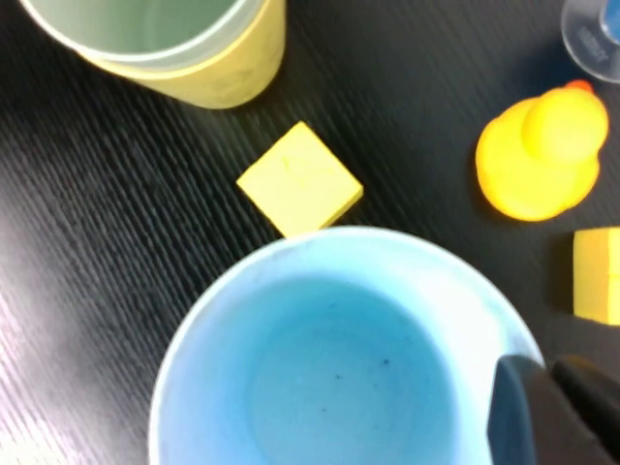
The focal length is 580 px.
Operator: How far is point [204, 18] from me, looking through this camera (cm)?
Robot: Somewhere near 27.7cm.
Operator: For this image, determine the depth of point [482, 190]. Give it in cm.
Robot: Close to 26.2cm.
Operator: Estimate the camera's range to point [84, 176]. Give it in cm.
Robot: It's about 28.7cm away.
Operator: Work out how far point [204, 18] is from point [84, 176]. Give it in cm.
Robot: About 9.5cm apart.
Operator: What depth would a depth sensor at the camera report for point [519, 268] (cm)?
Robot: Around 26.9cm.
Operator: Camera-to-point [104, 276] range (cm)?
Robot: Its depth is about 28.6cm.
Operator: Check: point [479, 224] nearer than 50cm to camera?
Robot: yes
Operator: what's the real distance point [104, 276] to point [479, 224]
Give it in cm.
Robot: Estimated: 18.0cm.
